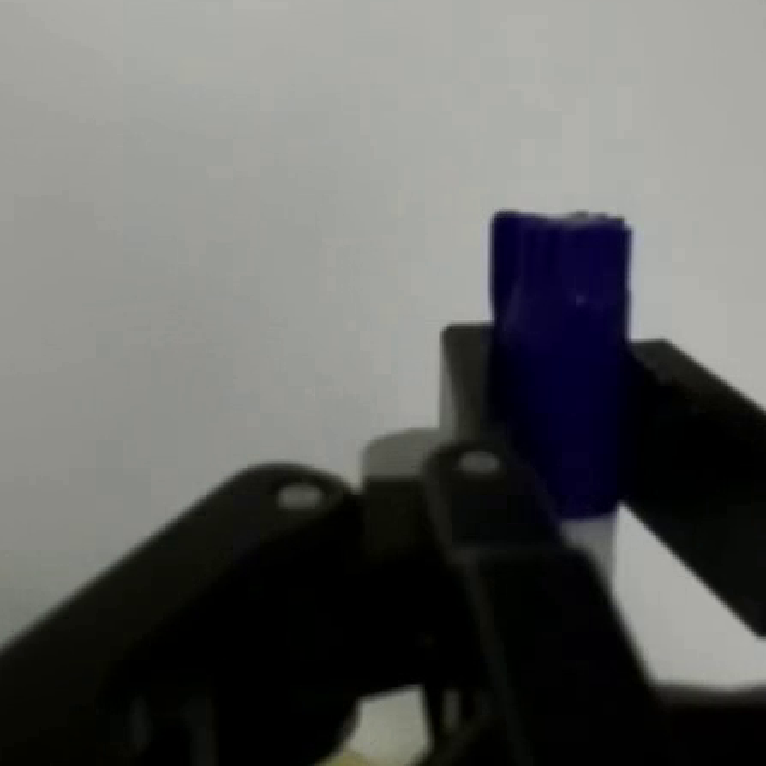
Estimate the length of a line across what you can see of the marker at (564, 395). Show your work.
True span ≈ 1.8 cm
Edges: (490, 395), (628, 395)
Span in pixels = 628 - 490 = 138 px
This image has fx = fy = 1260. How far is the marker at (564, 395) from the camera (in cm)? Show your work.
Depth = focal length × true span / span in pixels = 1260 × 1.8 / 138 = 16.4 cm
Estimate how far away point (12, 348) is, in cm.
31.3
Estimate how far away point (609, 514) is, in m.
0.159
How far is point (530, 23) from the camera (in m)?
0.332
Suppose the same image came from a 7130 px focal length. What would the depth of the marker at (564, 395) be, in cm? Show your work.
Depth = focal length × true span / span in pixels = 7130 × 1.8 / 138 = 93.0 cm
